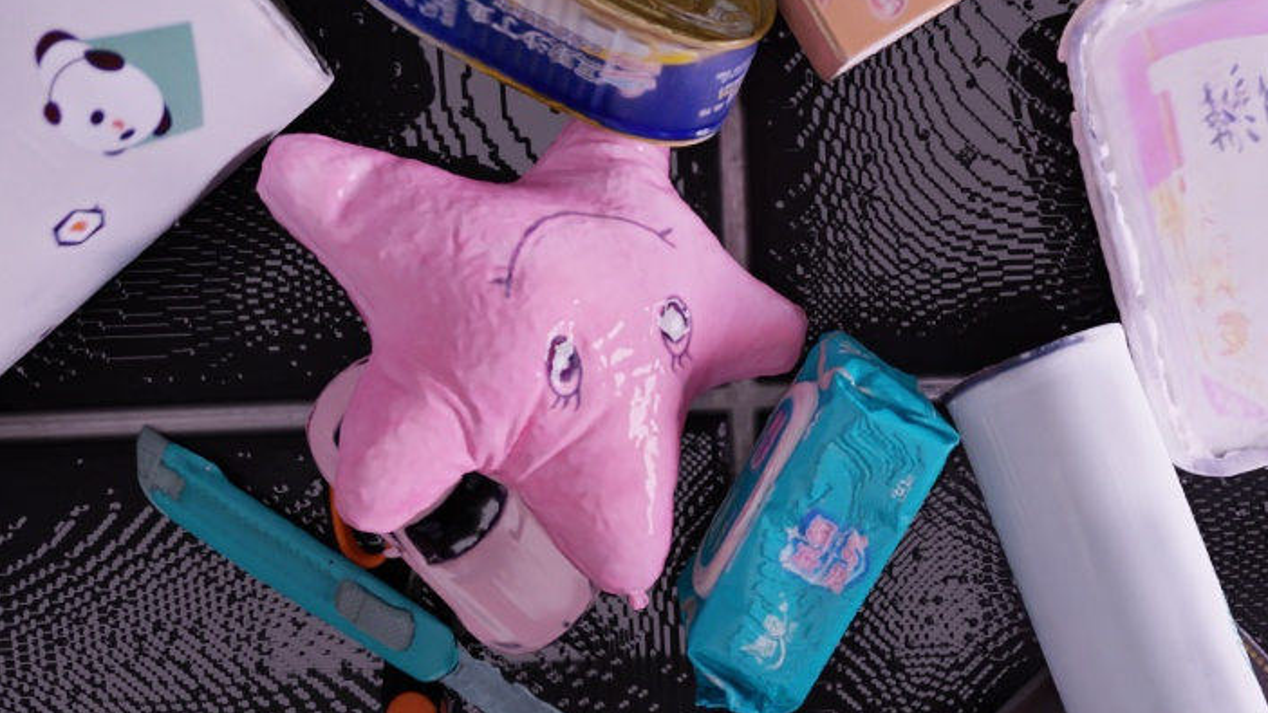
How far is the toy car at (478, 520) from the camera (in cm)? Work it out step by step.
Opposite edges: (320, 394), (563, 634)
Real size ~ 12.0 cm
Size in the image = sqrt((563 - 320)**2 + (634 - 394)**2) = 342 px
Focal length ~ 1660 px
Depth = focal length * real size / size in the image = 1660 * 12.0 / 342 = 58.2 cm
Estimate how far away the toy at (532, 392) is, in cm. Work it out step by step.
Opposite edges: (276, 140), (642, 606)
Real size ~ 20.0 cm
Size in the image = sqrt((642 - 276)**2 + (606 - 140)**2) = 593 px
Depth = focal length * real size / size in the image = 1660 * 20.0 / 593 = 56.0 cm
